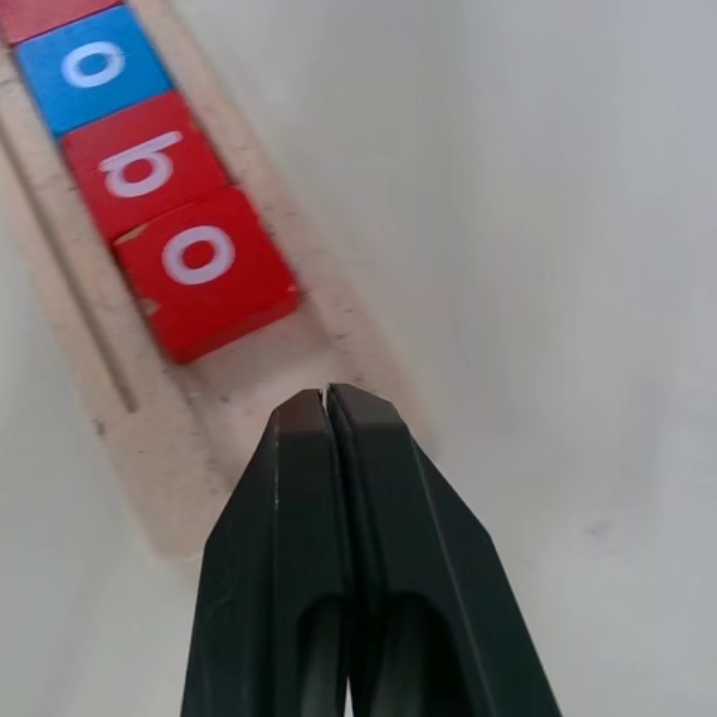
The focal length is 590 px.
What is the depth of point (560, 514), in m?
0.116
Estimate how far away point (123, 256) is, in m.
0.127
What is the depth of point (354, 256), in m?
0.132
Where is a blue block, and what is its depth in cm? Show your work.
Location: (90, 67)
Edge pixels: (33, 92), (149, 44)
Size in pixels = sqrt((149 - 33)**2 + (92 - 44)**2) = 126 px
Real size ~ 3.0 cm
Depth = focal length * real size / size in pixels = 590 * 3.0 / 126 = 14.0 cm
